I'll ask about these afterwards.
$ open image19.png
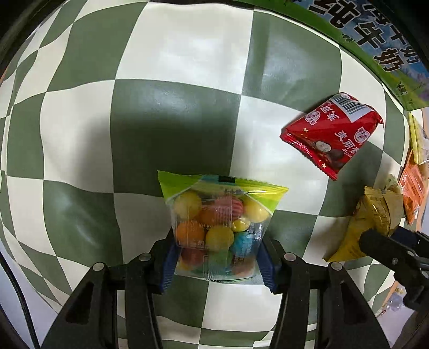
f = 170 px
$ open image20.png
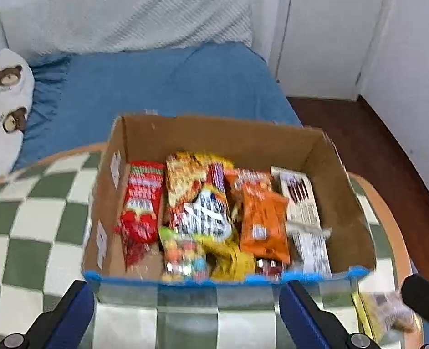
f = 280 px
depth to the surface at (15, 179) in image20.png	44.8 centimetres
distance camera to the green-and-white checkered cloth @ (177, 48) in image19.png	7.1 centimetres
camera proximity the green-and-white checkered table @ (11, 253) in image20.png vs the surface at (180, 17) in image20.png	the green-and-white checkered table @ (11, 253) in image20.png
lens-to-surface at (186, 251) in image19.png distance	9.2 centimetres
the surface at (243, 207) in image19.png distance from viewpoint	8.9 centimetres
